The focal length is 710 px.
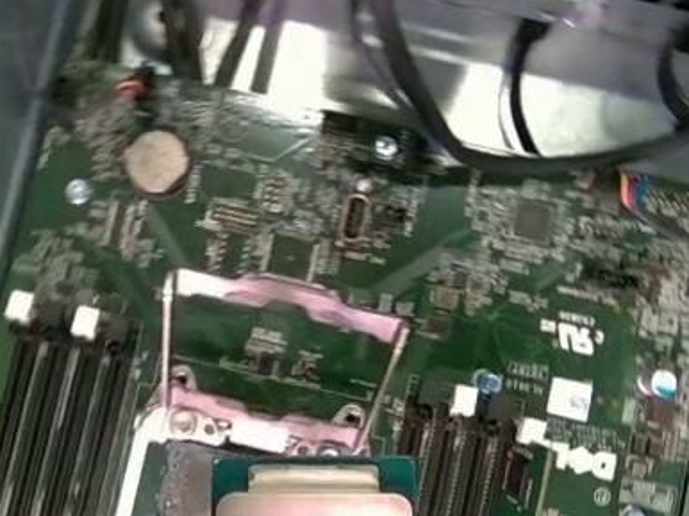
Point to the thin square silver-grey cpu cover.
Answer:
(281, 350)

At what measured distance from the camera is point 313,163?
23.3 centimetres

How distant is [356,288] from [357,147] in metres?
0.046

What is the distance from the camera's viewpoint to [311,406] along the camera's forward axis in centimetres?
22.4

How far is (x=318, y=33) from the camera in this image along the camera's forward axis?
25.2 cm

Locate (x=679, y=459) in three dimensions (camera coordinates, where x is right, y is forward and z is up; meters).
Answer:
(0.105, 0.233, -0.064)

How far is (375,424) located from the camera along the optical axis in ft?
0.741

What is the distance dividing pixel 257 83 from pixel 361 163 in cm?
4.9

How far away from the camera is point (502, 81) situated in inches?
10.03

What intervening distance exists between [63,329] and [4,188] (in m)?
0.048

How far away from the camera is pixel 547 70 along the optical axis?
256 millimetres

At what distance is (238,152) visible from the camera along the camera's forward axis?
23.1 cm

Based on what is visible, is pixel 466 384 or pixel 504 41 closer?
pixel 466 384

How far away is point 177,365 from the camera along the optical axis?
0.729 ft

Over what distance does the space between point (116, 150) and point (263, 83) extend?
0.188 feet

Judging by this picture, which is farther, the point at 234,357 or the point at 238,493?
the point at 234,357

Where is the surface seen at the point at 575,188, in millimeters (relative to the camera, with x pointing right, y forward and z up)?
(75, 240, 23)

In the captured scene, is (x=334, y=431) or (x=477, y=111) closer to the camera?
(x=334, y=431)

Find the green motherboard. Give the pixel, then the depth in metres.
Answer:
(545,263), 0.236 metres
